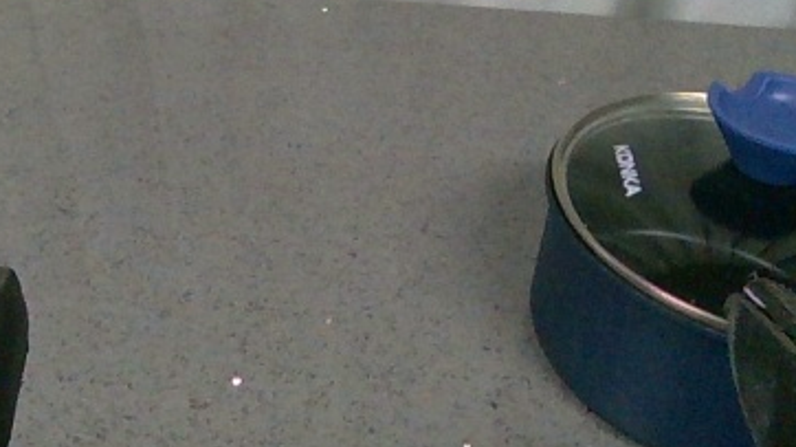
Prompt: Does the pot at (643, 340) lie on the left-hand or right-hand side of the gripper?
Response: right

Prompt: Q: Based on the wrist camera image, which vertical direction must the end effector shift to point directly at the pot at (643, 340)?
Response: down

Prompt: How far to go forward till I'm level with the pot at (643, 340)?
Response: about 0.175 m

